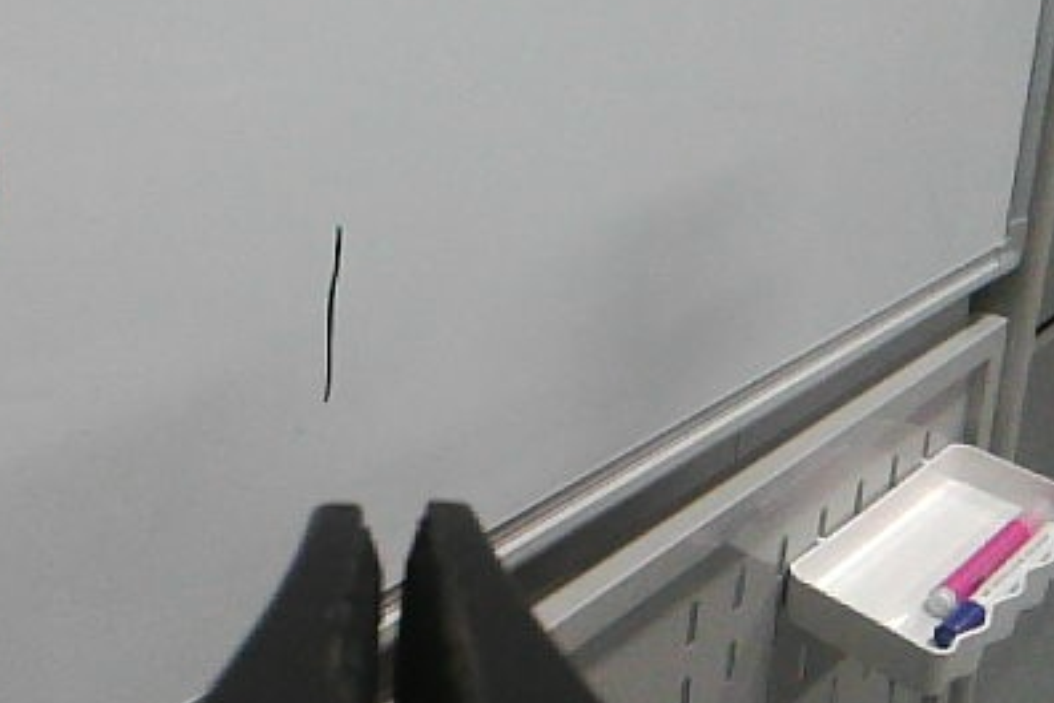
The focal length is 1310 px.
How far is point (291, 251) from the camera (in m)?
0.366
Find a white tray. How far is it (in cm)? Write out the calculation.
Location: (863, 581)
Edges: (879, 500), (1012, 627)
Size in pixels = sqrt((1012 - 879)**2 + (627 - 500)**2) = 184 px
Real size ~ 9.5 cm
Distance from the camera = focal length * real size / size in pixels = 1310 * 9.5 / 184 = 67.6 cm
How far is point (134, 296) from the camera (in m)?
0.330
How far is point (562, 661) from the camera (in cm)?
8.7
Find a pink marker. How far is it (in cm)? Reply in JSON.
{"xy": [1023, 528], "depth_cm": 73.8}
